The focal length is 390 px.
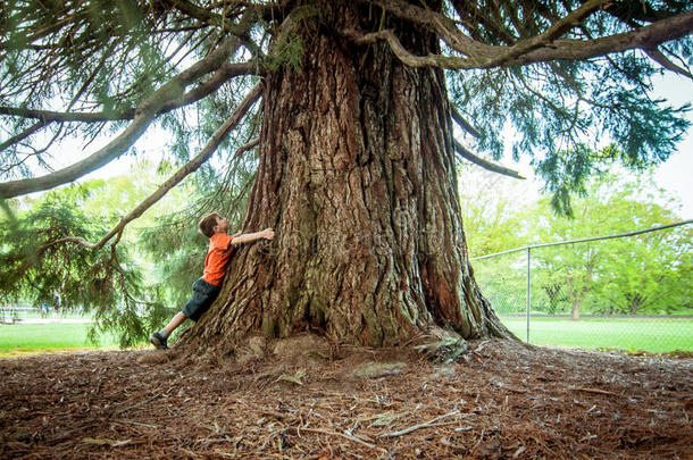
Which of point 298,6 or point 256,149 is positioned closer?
point 298,6

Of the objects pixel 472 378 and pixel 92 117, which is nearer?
pixel 472 378

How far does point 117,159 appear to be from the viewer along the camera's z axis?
2.84 metres

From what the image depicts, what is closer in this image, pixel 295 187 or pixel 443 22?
pixel 443 22

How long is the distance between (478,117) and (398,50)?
2.75 m

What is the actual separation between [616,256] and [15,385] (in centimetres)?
649

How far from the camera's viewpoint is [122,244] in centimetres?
420

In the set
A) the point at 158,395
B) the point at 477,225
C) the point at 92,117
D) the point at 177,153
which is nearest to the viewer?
the point at 158,395

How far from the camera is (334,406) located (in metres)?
1.84

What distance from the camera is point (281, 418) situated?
170cm

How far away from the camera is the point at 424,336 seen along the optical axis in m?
2.45

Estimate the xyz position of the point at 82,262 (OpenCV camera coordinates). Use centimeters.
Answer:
(-249, 31, 367)

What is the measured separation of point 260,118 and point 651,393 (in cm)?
403

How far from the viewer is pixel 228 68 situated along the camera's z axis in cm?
331

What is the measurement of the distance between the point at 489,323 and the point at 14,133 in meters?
3.58

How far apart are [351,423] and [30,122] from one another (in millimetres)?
2718

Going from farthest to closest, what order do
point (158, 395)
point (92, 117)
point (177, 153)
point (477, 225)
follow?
point (477, 225) → point (177, 153) → point (92, 117) → point (158, 395)

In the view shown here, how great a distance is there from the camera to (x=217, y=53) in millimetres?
3027

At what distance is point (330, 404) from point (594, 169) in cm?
397

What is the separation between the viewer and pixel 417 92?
10.8ft

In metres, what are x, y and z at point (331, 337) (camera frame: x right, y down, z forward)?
(-0.10, 0.69, 2.49)

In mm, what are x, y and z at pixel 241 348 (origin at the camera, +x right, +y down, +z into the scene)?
(-678, 762, 2508)

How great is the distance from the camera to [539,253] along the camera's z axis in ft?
25.6
